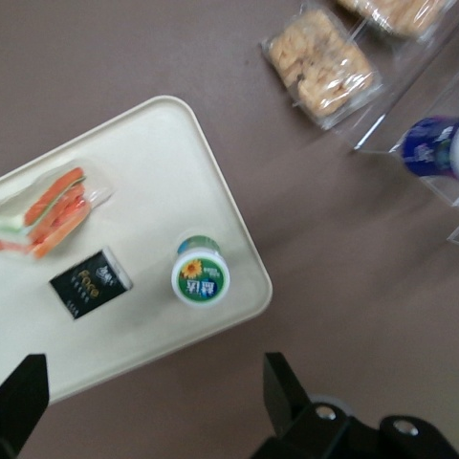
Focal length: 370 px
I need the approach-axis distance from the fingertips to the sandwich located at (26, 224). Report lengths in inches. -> 6.7 in
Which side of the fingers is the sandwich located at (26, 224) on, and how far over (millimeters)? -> 127 mm left
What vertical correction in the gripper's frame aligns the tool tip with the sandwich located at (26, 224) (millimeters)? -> 37 mm up
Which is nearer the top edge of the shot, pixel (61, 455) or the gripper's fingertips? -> the gripper's fingertips
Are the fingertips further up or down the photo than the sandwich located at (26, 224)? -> down
